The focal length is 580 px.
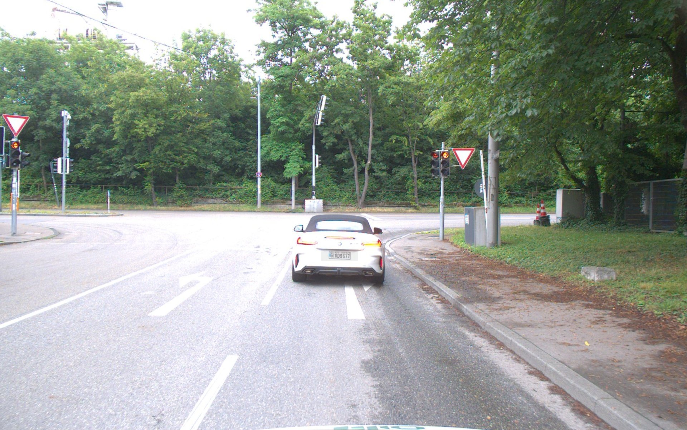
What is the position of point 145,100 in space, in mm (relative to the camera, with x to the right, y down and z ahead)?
(-14628, -7554, 41399)

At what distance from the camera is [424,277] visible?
1213 centimetres

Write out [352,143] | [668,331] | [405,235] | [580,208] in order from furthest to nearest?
[352,143] > [580,208] > [405,235] > [668,331]

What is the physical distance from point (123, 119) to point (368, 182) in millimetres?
19045

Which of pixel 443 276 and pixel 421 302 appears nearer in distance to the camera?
pixel 421 302

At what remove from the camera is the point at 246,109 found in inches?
1999

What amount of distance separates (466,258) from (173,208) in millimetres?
34064

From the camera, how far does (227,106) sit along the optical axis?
48638mm

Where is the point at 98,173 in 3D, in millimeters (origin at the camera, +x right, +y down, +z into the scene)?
(-20339, -2927, 46800)

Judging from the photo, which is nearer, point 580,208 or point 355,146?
point 580,208

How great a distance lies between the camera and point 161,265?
13.4m

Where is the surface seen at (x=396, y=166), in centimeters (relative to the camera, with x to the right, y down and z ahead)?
(406, -368, 4927)

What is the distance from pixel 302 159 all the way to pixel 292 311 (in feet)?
127

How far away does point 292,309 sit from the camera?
858 cm

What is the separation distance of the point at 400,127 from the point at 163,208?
65.9ft

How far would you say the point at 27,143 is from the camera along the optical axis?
5266cm

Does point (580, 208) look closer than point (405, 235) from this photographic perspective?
No

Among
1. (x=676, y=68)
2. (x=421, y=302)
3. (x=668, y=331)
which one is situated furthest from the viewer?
(x=676, y=68)

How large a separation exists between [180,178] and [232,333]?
42.6 metres

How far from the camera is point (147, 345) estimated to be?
6.19 m

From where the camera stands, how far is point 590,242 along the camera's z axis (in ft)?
54.2

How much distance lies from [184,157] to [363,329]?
40101mm

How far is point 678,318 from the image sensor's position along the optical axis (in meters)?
7.19
